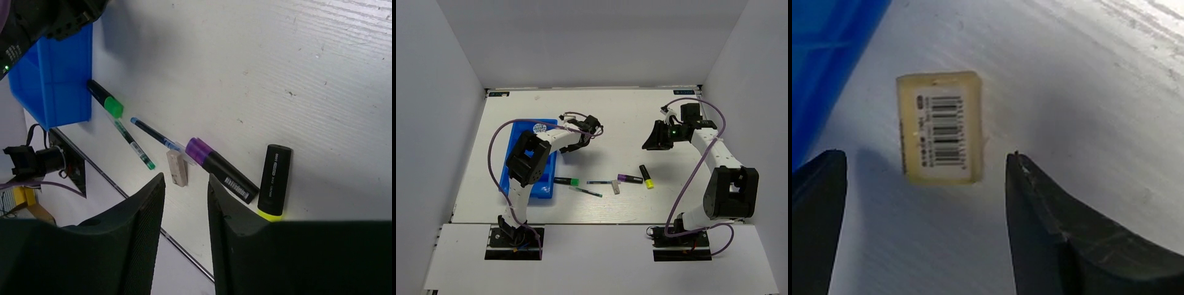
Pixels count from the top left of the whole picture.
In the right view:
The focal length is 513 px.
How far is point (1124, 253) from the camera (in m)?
0.075
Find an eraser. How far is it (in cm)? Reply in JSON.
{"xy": [941, 128], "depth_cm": 14.7}
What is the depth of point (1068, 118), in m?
0.150
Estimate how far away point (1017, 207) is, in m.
0.116
